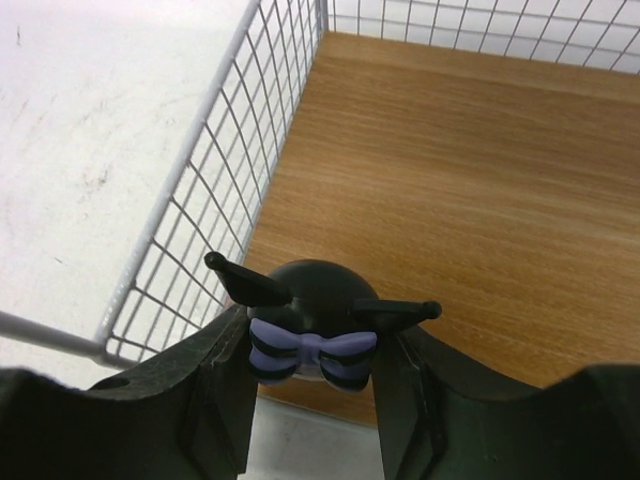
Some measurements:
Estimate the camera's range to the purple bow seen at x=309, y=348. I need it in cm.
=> Close to 10.7 cm.
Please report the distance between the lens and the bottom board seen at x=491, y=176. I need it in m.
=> Its depth is about 0.188 m.
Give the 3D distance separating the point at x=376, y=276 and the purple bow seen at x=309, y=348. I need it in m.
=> Around 0.071 m.
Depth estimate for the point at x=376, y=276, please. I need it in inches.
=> Estimated at 6.8 in.
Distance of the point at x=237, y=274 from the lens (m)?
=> It's 0.099 m away.
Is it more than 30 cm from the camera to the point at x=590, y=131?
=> No
